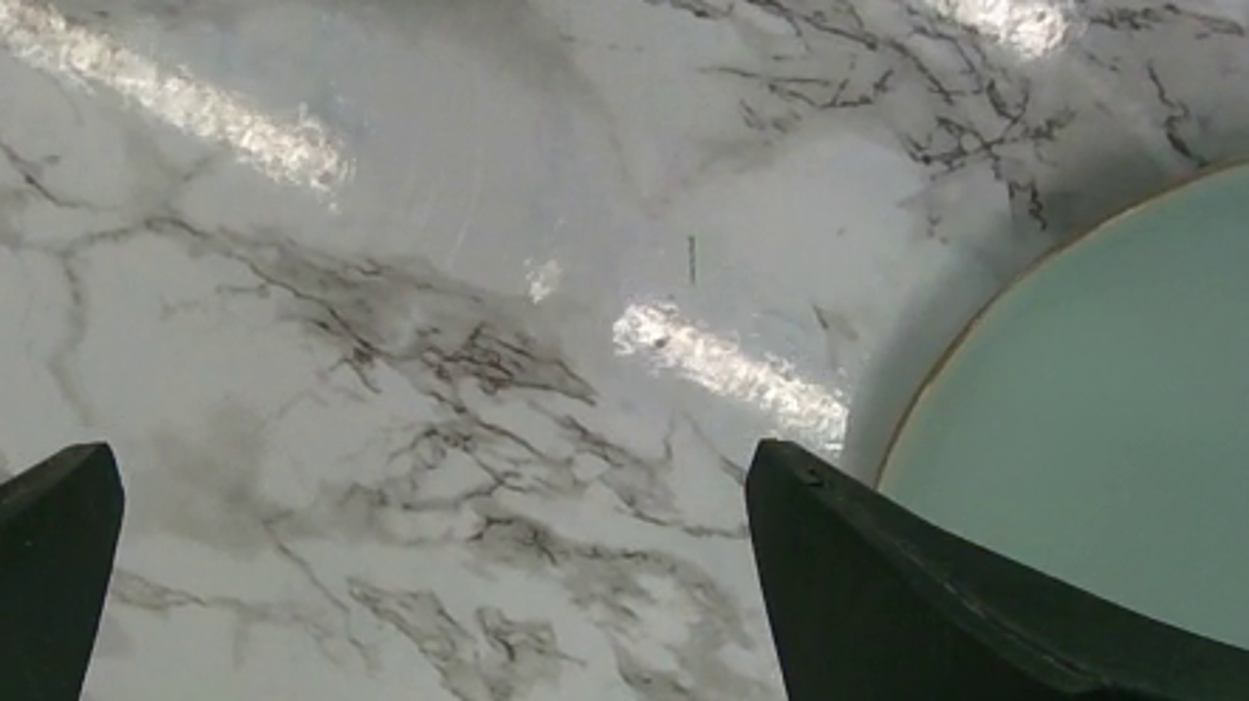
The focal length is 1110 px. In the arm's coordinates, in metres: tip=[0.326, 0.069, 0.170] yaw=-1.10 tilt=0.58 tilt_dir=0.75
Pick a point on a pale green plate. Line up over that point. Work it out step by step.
Pale green plate: at (1148, 422)
Going straight down, the gripper lands at: (553, 216)
Gap right in the picture ~ 0.152 m
Gap up in the picture ~ -0.046 m
Picture right, in the arm's axes = (cos(yaw), sin(yaw)) = (cos(-1.10), sin(-1.10)) = (0.454, -0.891)
Picture up, in the arm's axes = (-sin(yaw), cos(yaw)) = (0.891, 0.454)
Move = gap right * picture right + gap up * picture up = 0.152 * (0.454, -0.891) + (-0.046) * (0.891, 0.454) = (0.028, -0.156) m
New position = tip + move = (0.326, 0.069) + (0.028, -0.156) = (0.354, -0.087) m
Length of the move = sqrt(0.028**2 + (-0.156)**2) = 0.158 m
Lined up before moving (within 0.02 m)? 0.158 >= 0.02, so no
